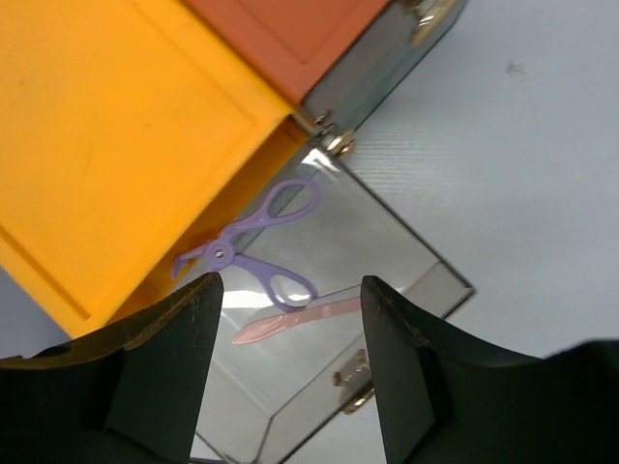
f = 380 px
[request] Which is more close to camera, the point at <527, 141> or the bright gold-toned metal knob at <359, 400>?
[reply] The bright gold-toned metal knob at <359, 400>
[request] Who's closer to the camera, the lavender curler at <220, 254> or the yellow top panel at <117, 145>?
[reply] The yellow top panel
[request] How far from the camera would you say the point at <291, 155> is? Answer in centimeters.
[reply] 23.4 centimeters
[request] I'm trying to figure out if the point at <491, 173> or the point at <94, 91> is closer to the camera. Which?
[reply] The point at <94, 91>
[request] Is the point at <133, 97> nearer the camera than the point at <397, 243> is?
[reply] Yes
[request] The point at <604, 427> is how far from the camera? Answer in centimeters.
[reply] 3.4 centimeters
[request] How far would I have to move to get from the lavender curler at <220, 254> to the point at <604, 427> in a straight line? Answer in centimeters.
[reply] 21.2 centimeters
